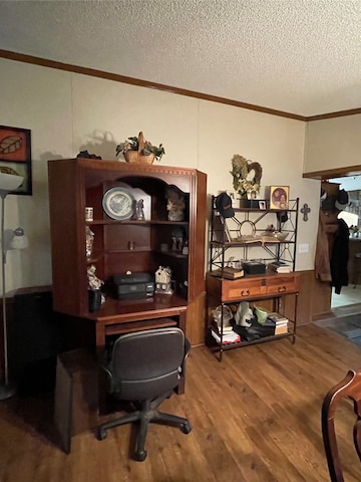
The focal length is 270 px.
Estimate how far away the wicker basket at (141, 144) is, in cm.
205.5
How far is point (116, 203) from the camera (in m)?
2.271
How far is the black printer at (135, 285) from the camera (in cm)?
229.7
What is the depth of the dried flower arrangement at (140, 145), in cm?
208.6
